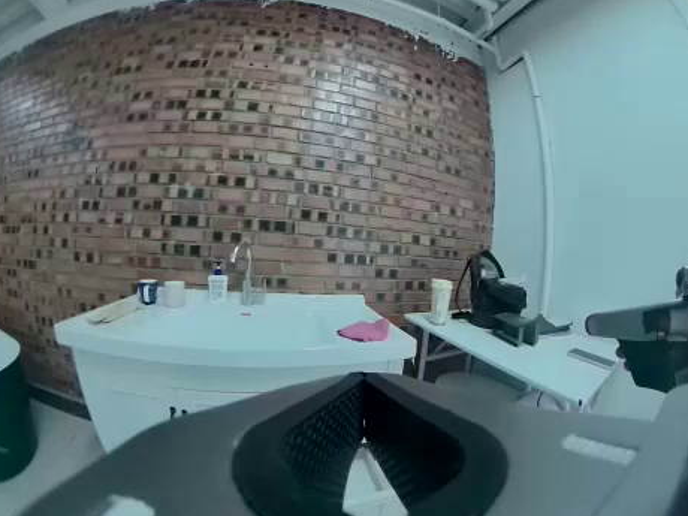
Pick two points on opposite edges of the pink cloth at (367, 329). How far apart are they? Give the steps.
Actual size ≈ 15.8 cm
Endpoints: (338, 329), (389, 329)
Size in pixels = 389 - 338 = 51 px
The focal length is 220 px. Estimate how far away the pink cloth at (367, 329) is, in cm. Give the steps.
Distance = focal length × actual size / size in pixels = 220 × 15.8 / 51 = 68.2 cm
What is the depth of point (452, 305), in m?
1.175
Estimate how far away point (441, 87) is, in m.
1.149
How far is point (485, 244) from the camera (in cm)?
133.2
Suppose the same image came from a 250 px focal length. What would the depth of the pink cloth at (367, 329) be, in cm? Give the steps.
Distance = focal length × actual size / size in pixels = 250 × 15.8 / 51 = 77.5 cm
